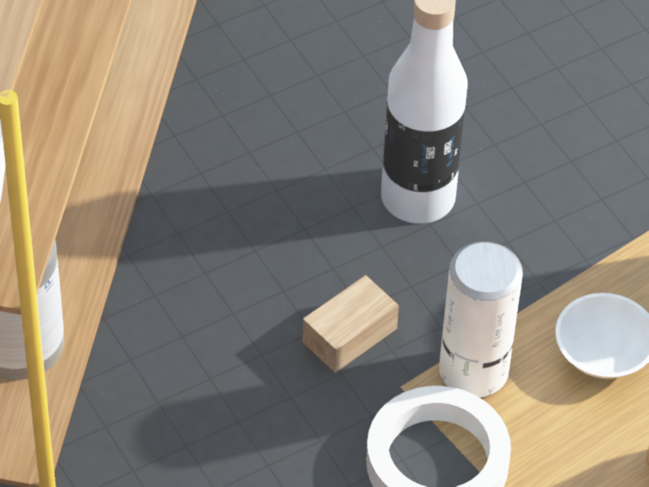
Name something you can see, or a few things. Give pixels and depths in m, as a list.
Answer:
- bottle (424, 119): 2.061 m
- block (350, 323): 2.064 m

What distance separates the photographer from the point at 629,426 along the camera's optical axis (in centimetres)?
205.0

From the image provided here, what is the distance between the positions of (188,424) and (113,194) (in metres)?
0.225

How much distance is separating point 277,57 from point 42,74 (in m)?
0.359

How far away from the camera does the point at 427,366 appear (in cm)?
207.9

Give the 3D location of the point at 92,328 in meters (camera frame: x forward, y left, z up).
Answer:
(2.085, 0.179, -0.065)

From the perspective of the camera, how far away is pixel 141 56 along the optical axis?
7.394 ft

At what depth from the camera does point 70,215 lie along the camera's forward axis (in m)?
2.151

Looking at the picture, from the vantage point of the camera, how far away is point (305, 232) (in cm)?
215.4

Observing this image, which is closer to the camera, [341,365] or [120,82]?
[341,365]

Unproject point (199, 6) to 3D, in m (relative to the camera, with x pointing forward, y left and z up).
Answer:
(2.298, 0.106, 0.201)

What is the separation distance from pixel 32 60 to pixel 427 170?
33.7 cm

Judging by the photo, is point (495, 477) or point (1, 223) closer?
point (1, 223)

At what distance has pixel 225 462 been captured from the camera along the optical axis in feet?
6.632

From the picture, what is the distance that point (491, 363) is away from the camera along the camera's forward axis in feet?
6.637

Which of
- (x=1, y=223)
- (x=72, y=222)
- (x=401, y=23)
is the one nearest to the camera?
(x=1, y=223)

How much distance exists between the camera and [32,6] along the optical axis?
5.548 ft

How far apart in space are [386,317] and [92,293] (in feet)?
0.755
